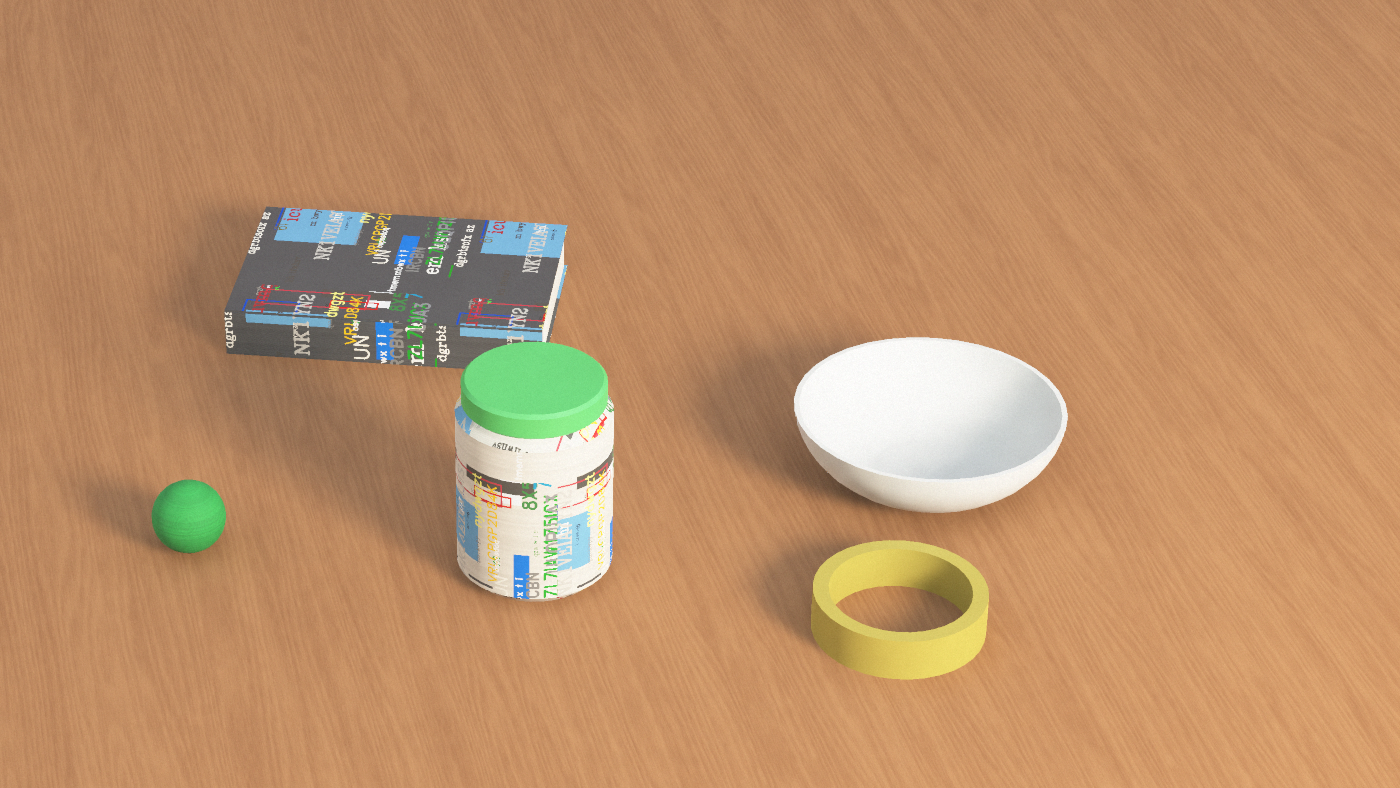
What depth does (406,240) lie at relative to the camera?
6.796 feet

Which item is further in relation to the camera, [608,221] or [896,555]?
[608,221]

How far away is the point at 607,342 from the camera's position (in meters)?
2.031

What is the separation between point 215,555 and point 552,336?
295 mm

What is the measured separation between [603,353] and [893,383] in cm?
18.2

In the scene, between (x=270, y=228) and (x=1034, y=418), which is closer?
(x=1034, y=418)

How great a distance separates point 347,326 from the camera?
1.993 meters

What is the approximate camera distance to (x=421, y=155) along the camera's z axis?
222.9 centimetres

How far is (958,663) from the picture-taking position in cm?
175.8

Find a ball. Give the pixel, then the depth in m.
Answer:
(188, 516), 1.807 m

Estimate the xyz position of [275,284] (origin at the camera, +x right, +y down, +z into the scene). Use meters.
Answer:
(-0.254, -0.065, 2.022)

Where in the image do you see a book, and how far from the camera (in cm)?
[393,287], 202.2 cm

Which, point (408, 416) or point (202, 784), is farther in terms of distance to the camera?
point (408, 416)

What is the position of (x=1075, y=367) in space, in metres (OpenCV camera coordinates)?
(0.224, -0.016, 2.020)

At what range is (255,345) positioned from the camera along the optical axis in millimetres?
2005

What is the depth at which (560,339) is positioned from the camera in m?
2.033

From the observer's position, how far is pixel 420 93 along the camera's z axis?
2.306 meters

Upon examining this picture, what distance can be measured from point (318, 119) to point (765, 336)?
15.83 inches

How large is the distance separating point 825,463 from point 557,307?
272mm
